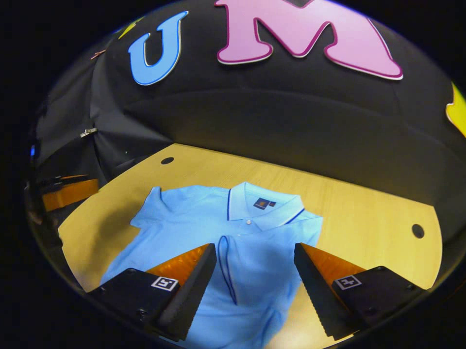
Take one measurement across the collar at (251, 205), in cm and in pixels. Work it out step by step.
Real size ≈ 15.7 cm
Opposite edges: (227, 199), (295, 216)
Size in pixels = √((295 - 227)² + (216 - 199)²) = 70 px
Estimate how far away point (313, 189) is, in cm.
38.2
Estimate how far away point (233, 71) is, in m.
0.25
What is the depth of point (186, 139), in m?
0.59
